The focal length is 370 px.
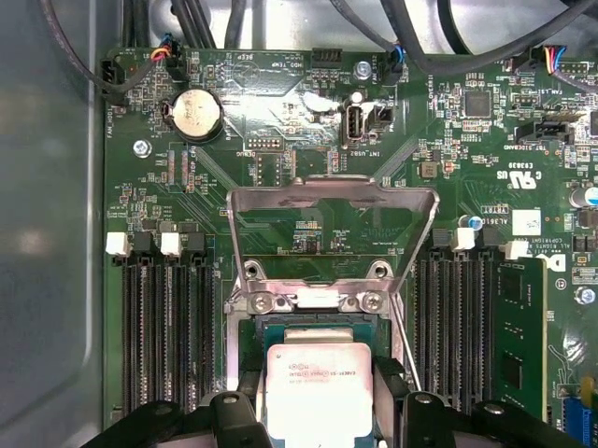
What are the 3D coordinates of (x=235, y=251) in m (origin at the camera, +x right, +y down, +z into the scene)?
(-0.026, 0.009, 0.158)

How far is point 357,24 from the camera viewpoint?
0.12 metres

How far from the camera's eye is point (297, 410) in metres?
0.15

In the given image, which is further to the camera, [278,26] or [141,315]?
[278,26]

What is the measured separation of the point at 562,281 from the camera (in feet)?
0.55

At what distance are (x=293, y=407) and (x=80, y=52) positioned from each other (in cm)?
16.4

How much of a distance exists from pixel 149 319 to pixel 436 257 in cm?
12.4

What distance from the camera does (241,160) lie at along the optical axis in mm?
162

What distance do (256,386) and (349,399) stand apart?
0.156ft

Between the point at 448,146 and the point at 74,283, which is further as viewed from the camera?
the point at 448,146

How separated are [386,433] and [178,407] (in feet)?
0.23

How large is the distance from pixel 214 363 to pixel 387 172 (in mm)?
112

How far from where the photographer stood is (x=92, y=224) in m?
0.15

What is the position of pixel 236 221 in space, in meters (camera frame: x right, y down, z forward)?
(-0.026, -0.003, 0.159)

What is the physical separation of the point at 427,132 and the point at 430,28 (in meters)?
0.06

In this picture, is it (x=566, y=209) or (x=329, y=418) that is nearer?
(x=329, y=418)

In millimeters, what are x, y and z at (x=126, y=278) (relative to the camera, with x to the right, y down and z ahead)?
(-72, 21, 156)

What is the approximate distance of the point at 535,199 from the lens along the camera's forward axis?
0.17 meters

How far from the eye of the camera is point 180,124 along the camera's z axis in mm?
155

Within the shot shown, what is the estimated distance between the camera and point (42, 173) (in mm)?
123

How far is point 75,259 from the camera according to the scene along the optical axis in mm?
143
